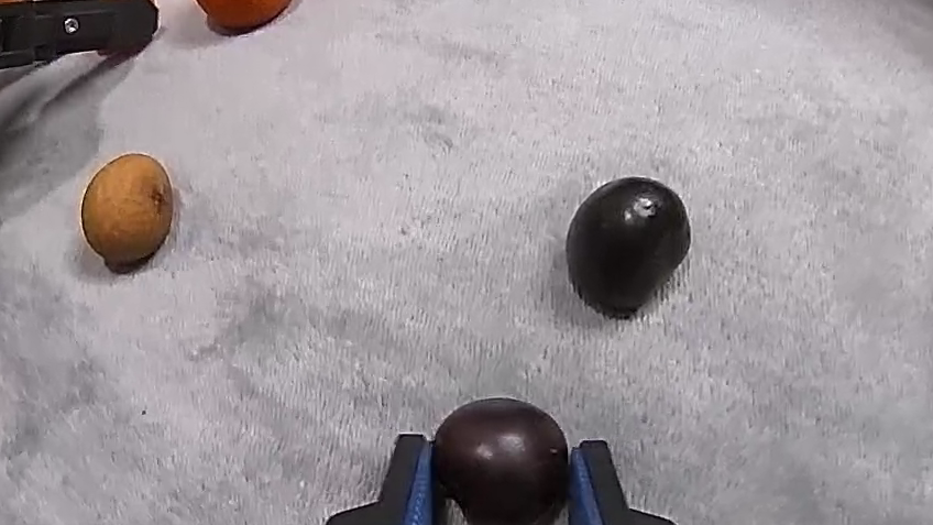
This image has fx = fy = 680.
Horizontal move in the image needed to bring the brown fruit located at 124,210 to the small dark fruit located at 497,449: right.
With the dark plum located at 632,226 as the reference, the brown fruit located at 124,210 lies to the left in the picture.
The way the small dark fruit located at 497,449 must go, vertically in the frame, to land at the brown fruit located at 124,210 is up.
